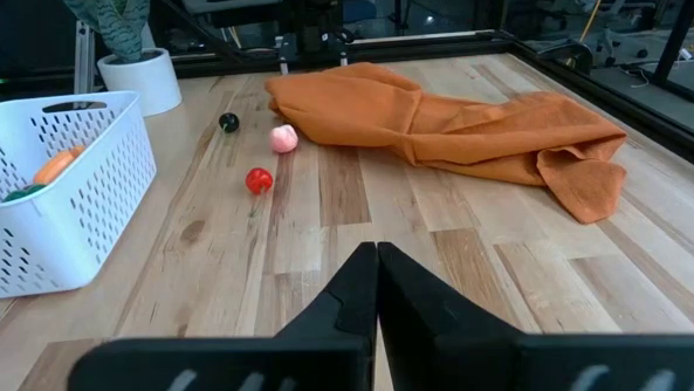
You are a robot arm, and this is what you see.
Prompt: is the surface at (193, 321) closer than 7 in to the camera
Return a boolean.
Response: false

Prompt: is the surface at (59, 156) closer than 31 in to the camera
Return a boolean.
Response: true

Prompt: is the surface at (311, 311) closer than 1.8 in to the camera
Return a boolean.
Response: false

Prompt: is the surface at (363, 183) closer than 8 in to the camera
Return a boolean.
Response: false

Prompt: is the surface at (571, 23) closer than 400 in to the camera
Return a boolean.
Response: true

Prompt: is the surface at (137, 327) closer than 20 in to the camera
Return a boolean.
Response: true

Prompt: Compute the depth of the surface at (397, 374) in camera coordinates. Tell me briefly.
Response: About 3.2 in.

